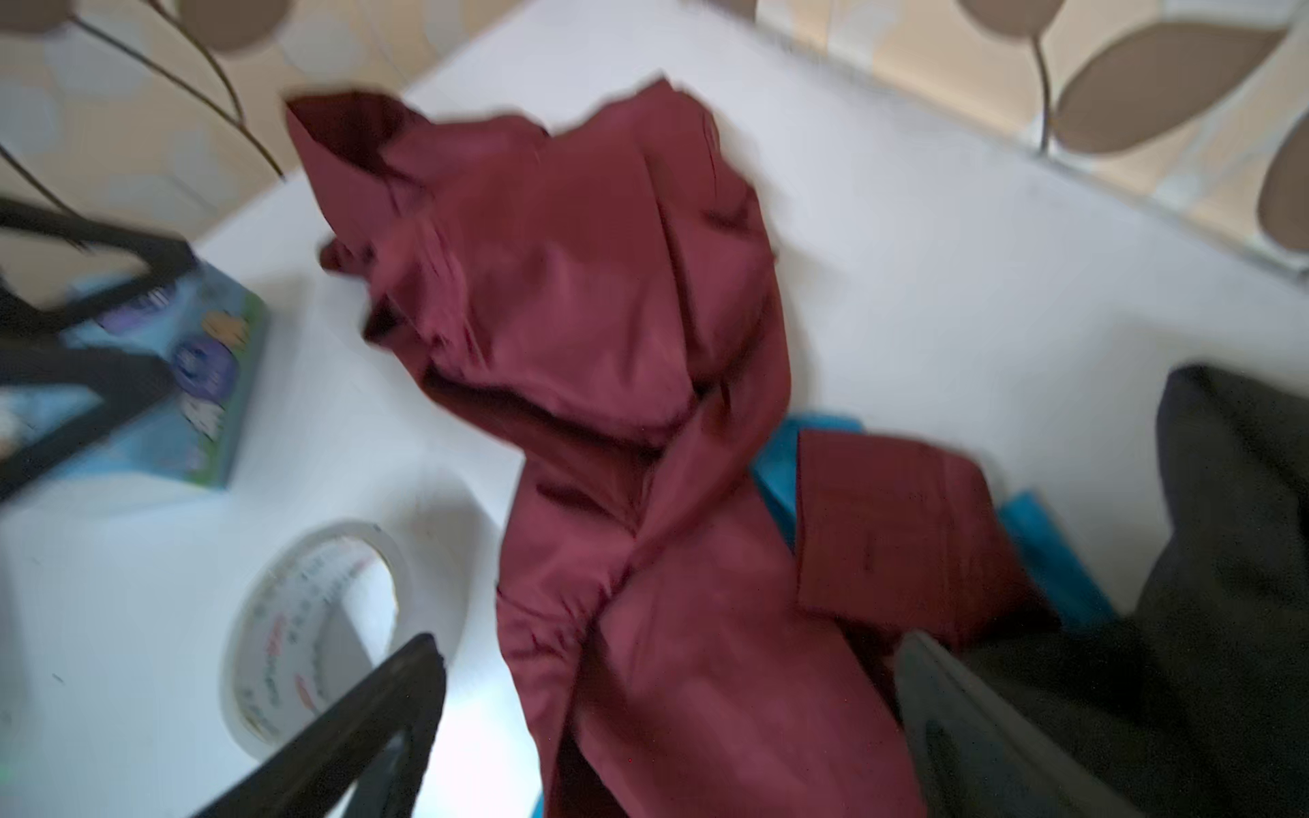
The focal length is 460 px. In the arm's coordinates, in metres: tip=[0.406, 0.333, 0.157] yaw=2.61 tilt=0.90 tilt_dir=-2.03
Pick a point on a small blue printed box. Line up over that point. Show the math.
Small blue printed box: at (191, 375)
Going straight down, the gripper lands at: (689, 638)
Gap right in the picture ≈ -0.305 m
Gap up in the picture ≈ 0.140 m
Picture right, in the arm's axes = (cos(yaw), sin(yaw)) = (cos(2.61), sin(2.61)) = (-0.862, 0.507)
Picture up, in the arm's axes = (-sin(yaw), cos(yaw)) = (-0.507, -0.862)
Move = gap right · picture right + gap up · picture up = -0.305 · (-0.862, 0.507) + 0.140 · (-0.507, -0.862) = (0.192, -0.275) m
Goal = tip + move = (0.406, 0.333) + (0.192, -0.275) = (0.598, 0.058) m
Length of the move = √(0.192² + (-0.275)²) = 0.335 m
Lined up before the move (within 0.02 m)? 0.335 ≥ 0.02, so no
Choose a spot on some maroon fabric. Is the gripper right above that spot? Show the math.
Maroon fabric: at (638, 425)
Going straight down, the gripper lands at: (689, 638)
Gap right in the picture ≈ -0.022 m
Gap up in the picture ≈ 0.093 m
Picture right, in the arm's axes = (cos(yaw), sin(yaw)) = (cos(2.61), sin(2.61)) = (-0.862, 0.507)
Picture up, in the arm's axes = (-sin(yaw), cos(yaw)) = (-0.507, -0.862)
Move = gap right · picture right + gap up · picture up = -0.022 · (-0.862, 0.507) + 0.093 · (-0.507, -0.862) = (-0.028, -0.091) m
Goal = tip + move = (0.406, 0.333) + (-0.028, -0.091) = (0.378, 0.242) m
Length of the move = √((-0.028)² + (-0.091)²) = 0.095 m
Lined up (within 0.02 m)? 0.095 ≥ 0.02, so no
